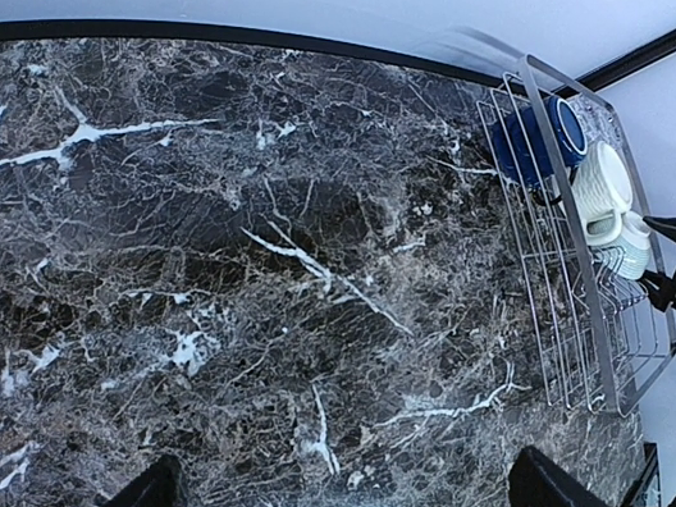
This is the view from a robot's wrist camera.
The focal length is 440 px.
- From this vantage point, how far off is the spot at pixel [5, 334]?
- Around 20.3 centimeters.
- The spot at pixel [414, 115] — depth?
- Around 45.3 centimeters.
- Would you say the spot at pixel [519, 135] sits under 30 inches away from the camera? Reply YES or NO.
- YES.
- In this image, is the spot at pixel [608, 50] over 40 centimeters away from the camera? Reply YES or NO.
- YES.
